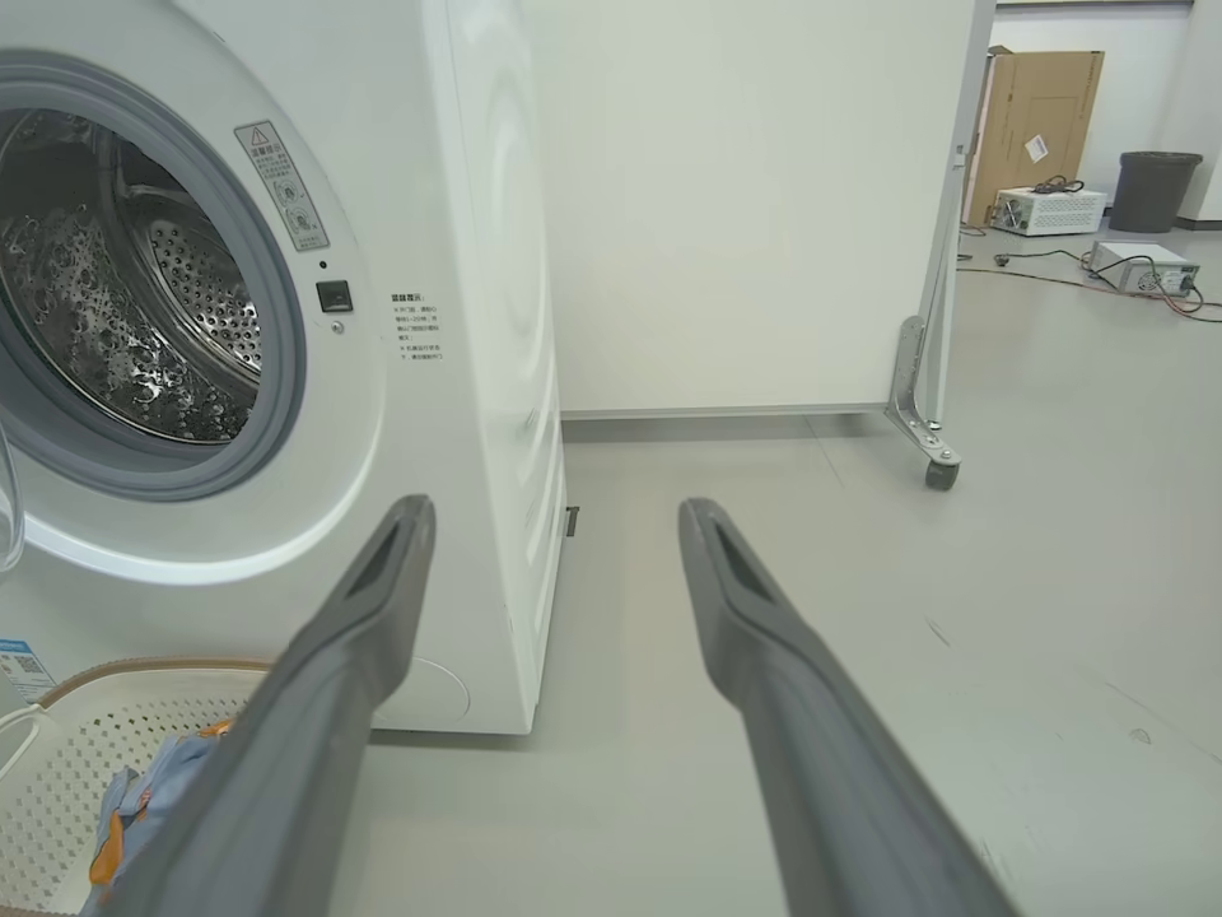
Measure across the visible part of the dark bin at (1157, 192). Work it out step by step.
Physical size ≈ 23.9 cm
Endpoints: (1118, 185), (1184, 197)
Size in the image = √((1184 - 1118)² + (197 - 185)²) = 67 px
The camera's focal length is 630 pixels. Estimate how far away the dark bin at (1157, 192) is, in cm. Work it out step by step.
Depth = focal length · physical size / size in the image = 630 · 23.9 / 67 = 224.7 cm
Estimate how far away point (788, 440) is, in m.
1.122
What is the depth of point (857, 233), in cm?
93.1
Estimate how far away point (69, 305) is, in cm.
66.7
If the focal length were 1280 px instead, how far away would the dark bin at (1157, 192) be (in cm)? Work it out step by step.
Depth = focal length · physical size / size in the image = 1280 · 23.9 / 67 = 456.6 cm
